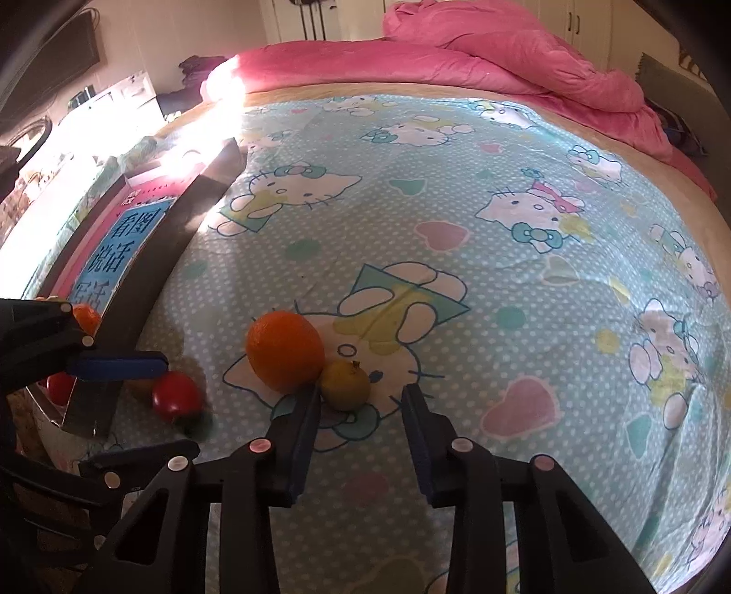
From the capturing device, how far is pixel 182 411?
112mm

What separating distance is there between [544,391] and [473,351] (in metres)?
0.042

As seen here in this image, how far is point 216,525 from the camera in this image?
0.090 meters

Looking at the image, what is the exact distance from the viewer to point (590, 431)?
0.092m

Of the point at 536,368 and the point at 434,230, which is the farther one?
the point at 434,230

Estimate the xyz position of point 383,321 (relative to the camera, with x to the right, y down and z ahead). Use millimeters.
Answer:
(11, 1, 143)

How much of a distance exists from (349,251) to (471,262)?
7.5 centimetres

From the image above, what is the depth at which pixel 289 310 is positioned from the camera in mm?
152

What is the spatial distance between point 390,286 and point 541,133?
36.5 cm

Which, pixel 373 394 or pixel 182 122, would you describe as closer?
pixel 373 394

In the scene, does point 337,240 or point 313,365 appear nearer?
point 313,365

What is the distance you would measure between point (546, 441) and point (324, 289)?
139 millimetres

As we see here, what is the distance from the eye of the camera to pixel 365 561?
8.0 centimetres

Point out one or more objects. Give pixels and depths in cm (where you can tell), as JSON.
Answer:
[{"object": "orange", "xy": [284, 351], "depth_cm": 11.2}, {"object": "tray", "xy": [150, 279], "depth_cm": 16.0}, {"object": "pink duvet", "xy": [456, 60]}]

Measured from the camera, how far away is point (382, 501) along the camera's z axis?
0.317ft

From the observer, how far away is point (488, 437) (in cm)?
10.3

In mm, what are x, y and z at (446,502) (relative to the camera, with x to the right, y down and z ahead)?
(23, 50, 62)

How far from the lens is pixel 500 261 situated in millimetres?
156
